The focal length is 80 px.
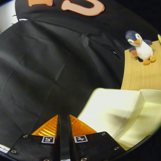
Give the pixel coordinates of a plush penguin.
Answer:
(140, 48)

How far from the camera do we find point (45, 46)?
23.64 inches

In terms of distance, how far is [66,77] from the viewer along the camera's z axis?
2.108 ft

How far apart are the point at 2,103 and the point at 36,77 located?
41.8 cm

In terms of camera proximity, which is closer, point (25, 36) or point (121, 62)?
point (25, 36)

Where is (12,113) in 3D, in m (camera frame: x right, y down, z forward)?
(-0.541, 0.316, 0.404)

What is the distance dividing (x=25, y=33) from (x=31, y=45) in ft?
0.78

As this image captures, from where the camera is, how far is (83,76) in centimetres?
70.5

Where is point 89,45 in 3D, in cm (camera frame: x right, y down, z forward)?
(10.1, -38.5, 69.1)

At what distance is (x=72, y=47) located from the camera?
2.234 feet

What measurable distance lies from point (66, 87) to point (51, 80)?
0.14 meters

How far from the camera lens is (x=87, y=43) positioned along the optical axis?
0.68 m

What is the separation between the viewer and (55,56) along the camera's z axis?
0.62 meters

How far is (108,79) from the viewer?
82.8 cm

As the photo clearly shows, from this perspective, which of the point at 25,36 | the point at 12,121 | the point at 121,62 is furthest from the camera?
the point at 121,62

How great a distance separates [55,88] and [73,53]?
0.41 metres

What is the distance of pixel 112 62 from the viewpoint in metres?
0.79

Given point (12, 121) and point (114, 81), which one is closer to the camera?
point (12, 121)
